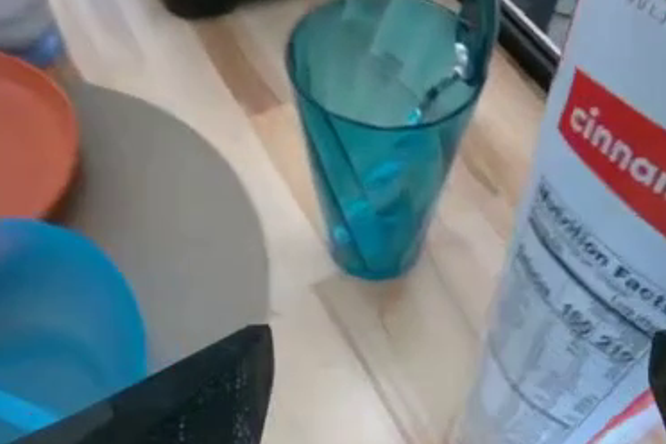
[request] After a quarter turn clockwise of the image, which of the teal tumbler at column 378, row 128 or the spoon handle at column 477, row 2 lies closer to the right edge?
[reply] the spoon handle
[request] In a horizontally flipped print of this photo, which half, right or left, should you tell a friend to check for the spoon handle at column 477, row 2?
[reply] left
